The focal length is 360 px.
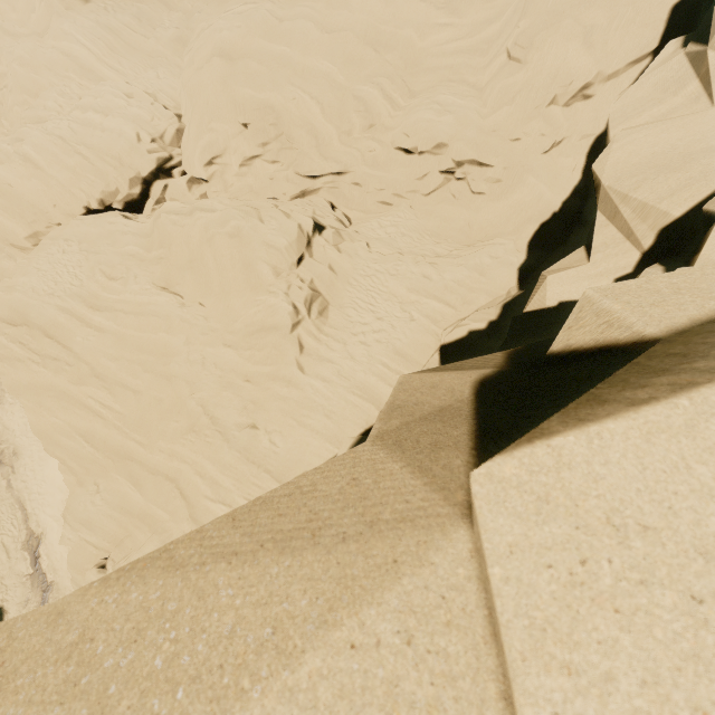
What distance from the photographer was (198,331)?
14352mm

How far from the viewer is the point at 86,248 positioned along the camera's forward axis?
17406 millimetres

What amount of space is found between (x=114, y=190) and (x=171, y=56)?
1155cm

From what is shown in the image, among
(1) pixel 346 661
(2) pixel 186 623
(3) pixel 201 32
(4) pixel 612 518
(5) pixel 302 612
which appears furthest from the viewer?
(3) pixel 201 32

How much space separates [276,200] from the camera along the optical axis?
1809 cm

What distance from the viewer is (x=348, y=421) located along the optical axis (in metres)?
11.7

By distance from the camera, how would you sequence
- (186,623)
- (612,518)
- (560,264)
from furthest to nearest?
(560,264) > (186,623) > (612,518)

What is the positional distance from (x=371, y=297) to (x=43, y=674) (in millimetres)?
13699

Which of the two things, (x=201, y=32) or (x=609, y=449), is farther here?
(x=201, y=32)

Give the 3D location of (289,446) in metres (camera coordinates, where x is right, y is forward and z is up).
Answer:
(-2.17, 11.45, -2.85)

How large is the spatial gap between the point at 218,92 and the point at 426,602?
21.3 m

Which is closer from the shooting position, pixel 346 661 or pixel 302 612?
pixel 346 661

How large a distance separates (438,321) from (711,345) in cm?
1358

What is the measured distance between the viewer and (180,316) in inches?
568

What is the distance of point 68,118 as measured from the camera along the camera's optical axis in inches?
734

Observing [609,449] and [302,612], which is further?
[302,612]

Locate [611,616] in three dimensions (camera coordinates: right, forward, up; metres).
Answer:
(0.25, 0.35, -0.25)

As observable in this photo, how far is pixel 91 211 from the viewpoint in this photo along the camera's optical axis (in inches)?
758

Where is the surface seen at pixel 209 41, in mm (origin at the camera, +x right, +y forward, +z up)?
(-6774, 16359, 14442)

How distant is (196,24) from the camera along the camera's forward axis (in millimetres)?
18766

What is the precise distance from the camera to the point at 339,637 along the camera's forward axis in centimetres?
47

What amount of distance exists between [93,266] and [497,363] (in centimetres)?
2055

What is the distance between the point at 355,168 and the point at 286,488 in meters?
18.4
